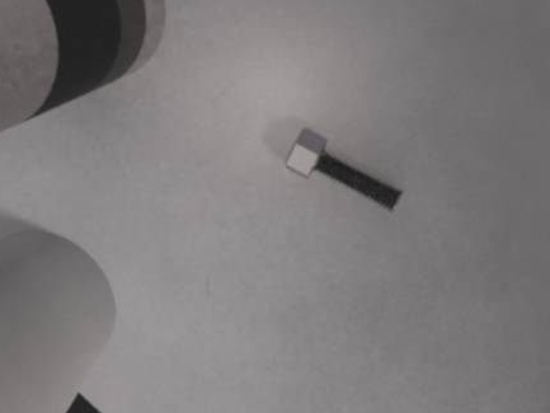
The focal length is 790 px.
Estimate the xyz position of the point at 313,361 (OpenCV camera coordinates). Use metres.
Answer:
(0.013, 0.052, 0.268)

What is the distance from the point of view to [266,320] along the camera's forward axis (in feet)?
0.878

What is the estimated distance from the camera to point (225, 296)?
10.56 inches

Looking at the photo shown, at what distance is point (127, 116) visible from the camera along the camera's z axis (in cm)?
25.5

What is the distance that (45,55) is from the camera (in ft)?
0.576

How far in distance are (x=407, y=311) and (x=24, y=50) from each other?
144 millimetres

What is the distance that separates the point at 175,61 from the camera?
24.4 centimetres

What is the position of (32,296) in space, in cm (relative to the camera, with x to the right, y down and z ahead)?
(-7.2, 2.7, 23.6)

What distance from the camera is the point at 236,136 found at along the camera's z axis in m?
0.247

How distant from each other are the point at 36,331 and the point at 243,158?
81 millimetres

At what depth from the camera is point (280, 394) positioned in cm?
27.6

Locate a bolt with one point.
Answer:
[341, 172]

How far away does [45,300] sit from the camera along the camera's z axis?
0.787ft
